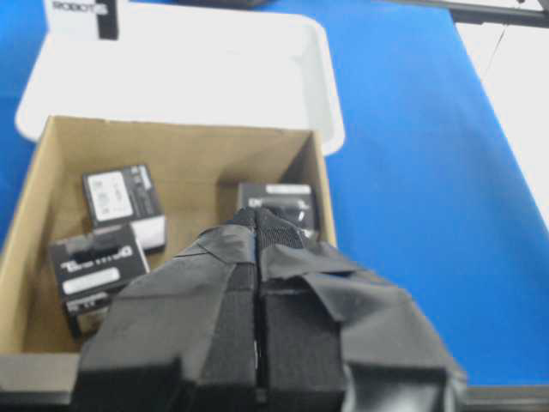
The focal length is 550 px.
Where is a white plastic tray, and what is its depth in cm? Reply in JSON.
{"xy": [198, 77], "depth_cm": 54.5}
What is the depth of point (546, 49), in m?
0.739
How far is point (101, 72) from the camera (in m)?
0.533
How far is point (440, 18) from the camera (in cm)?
68.1
